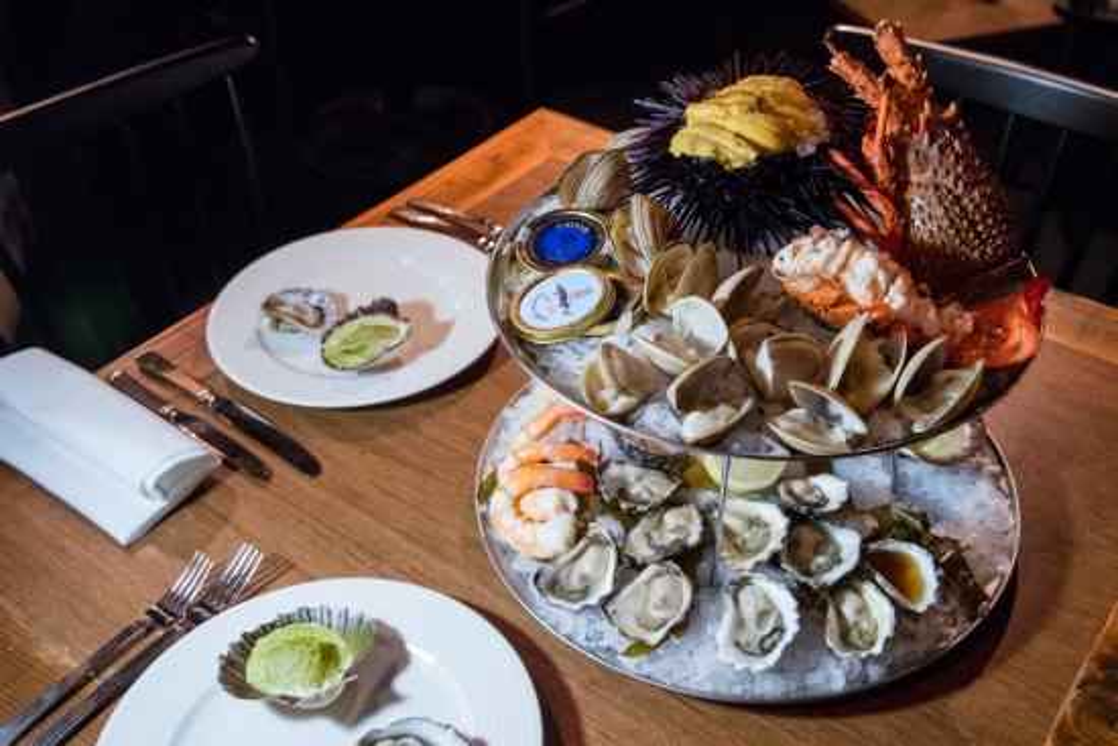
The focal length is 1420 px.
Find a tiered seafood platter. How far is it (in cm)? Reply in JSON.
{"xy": [765, 383], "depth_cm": 88.1}
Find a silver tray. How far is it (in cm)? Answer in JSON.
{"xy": [633, 425], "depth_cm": 87.2}
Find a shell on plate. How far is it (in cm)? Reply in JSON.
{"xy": [320, 692], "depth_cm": 89.1}
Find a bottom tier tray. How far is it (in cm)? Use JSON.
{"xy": [805, 661], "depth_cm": 92.5}
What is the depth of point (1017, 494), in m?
1.030
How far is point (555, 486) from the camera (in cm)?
98.3
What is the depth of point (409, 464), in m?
1.100
